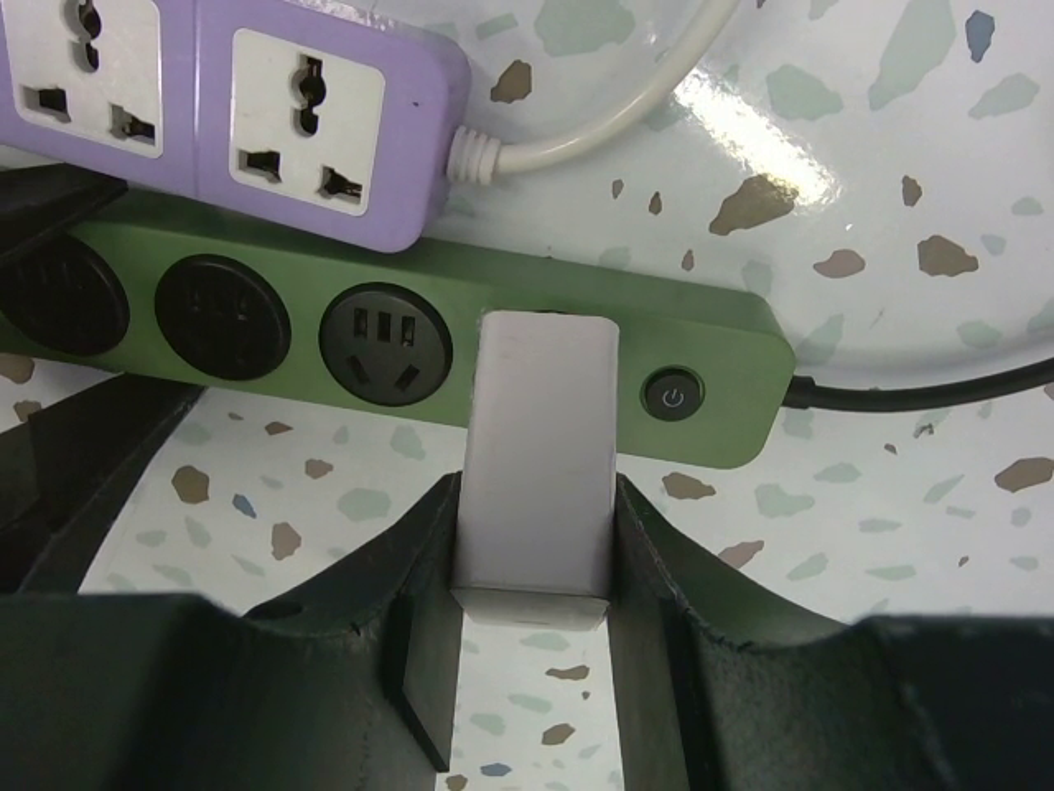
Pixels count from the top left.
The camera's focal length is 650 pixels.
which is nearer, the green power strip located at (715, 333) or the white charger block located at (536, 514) the white charger block
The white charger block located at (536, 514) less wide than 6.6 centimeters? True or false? true
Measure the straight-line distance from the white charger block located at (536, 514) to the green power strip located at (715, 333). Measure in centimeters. 7.5 centimeters
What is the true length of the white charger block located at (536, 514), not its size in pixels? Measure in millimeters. 65 millimeters
